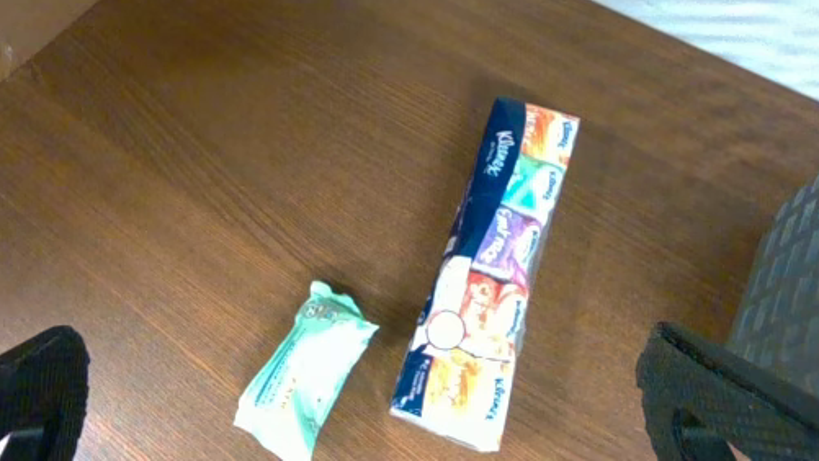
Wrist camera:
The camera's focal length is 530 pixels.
Which way should you move, and how far in each direction, so you point directly at the small teal packet?
left: 6.3 centimeters, then down: 22.7 centimeters
Looking through the wrist camera, do I go up or down to face the colourful tissue multipack at pixel x=460, y=360 head-on?
down
Is the colourful tissue multipack at pixel x=460, y=360 located on the left relative to the gripper in this image?
nope
